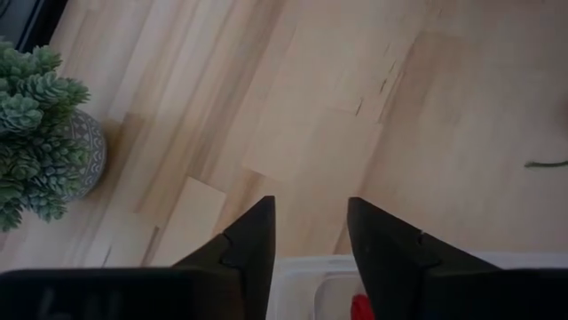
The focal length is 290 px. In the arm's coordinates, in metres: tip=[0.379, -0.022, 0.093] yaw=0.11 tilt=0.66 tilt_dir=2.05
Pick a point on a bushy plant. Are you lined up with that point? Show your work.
Bushy plant: pixel (44, 156)
Going straight down, the gripper lands at: (339, 224)
Offset right in the image: about -0.198 m
Offset up in the image: about 0.047 m
Image right, in the arm's axes = (cos(yaw), sin(yaw)) = (cos(0.11), sin(0.11)) = (0.994, 0.110)
Image up, in the arm's axes = (-sin(yaw), cos(yaw)) = (-0.110, 0.994)
Move = offset right * image right + offset up * image up = -0.198 * (0.994, 0.110) + 0.047 * (-0.110, 0.994) = (-0.202, 0.025) m
New position = tip + move = (0.379, -0.022) + (-0.202, 0.025) = (0.177, 0.003) m
Length of the move = sqrt((-0.202)^2 + 0.025^2) = 0.204 m
Lined up (within 0.02 m)? 0.204 >= 0.02, so no
